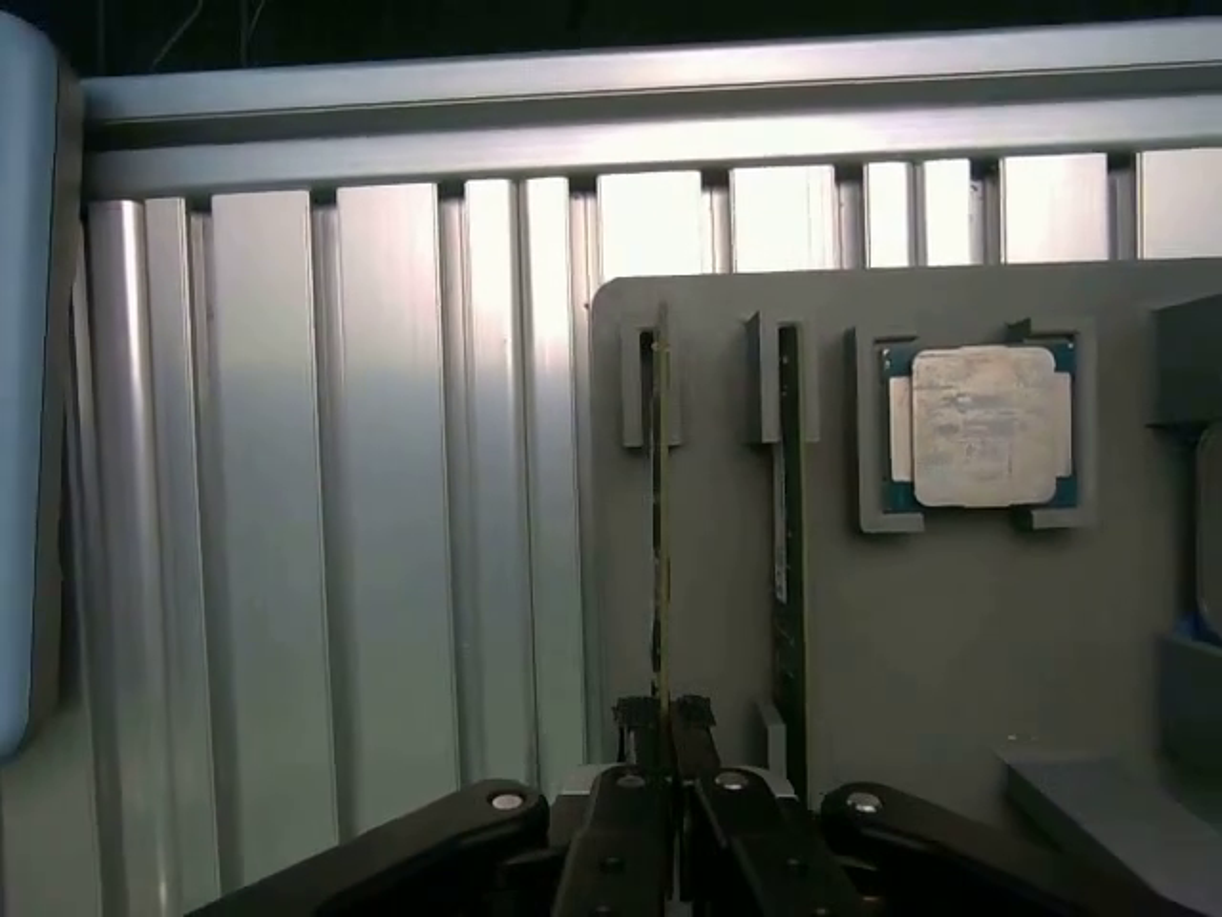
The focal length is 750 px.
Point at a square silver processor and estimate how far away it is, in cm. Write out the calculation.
Position in the image: (990, 426)
Edge pixels: (982, 346), (985, 506)
Size in pixels = √((985 - 982)² + (506 - 346)²) = 160 px
Actual size ≈ 4.3 cm
Depth = focal length · actual size / size in pixels = 750 · 4.3 / 160 = 20.2 cm
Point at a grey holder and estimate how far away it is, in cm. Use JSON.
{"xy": [917, 631], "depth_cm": 21.8}
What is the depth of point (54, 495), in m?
0.215
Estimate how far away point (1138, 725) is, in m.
0.217
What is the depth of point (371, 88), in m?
0.227
